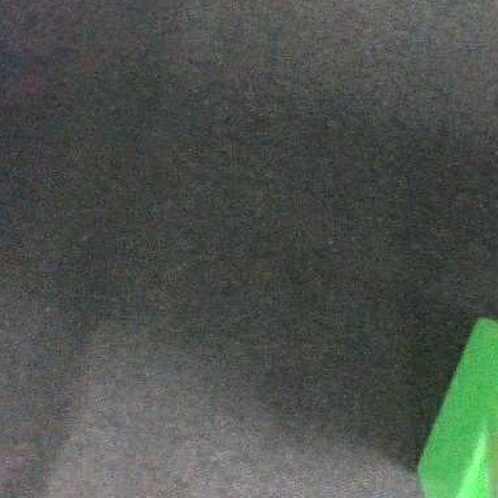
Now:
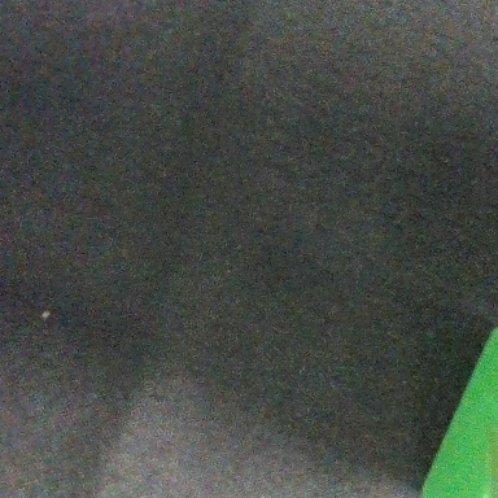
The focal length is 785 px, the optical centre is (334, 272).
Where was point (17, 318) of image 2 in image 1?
out of view
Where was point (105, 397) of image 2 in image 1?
[36, 444]
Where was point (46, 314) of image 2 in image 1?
out of view
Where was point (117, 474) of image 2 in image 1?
out of view
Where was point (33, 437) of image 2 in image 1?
out of view
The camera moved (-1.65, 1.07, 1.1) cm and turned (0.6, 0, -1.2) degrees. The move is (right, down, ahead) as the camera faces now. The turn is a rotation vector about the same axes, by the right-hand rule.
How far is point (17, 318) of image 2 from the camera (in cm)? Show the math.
Match in image 1: out of view, so can't triangulate
Depth ≈ 13.6 cm
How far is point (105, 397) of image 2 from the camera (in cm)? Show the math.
Match in image 1: (36, 444)
Lens distortion: small
Without the rotation = (36, 444) rotated by (-0.6, 0, 1.2) degrees = (32, 446)
Shift in x = 32 - 105 = -73 px
Pixels from centre = 32 - 334 = -302 px
Depth = (focal length * move right - pixels from centre * move ahead) / shift = (785 * (-1.65) - (-302) * 1.1) / (-73) = (-1295.25 - (-332.2)) / (-73) = -963.05 / (-73) = 13.2 cm
